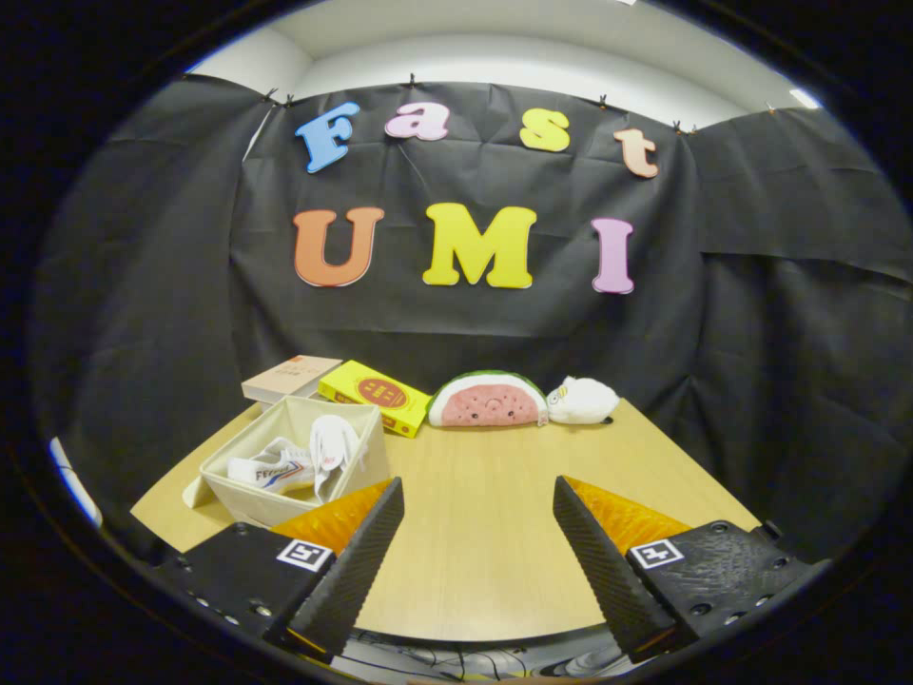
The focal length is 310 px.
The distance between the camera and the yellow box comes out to 70.2 centimetres.
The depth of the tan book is 65.8 centimetres.
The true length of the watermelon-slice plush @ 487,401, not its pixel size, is 27.2 centimetres.
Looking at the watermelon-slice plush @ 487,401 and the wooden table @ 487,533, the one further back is the watermelon-slice plush.
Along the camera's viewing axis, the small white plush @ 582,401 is 74.2 centimetres out.
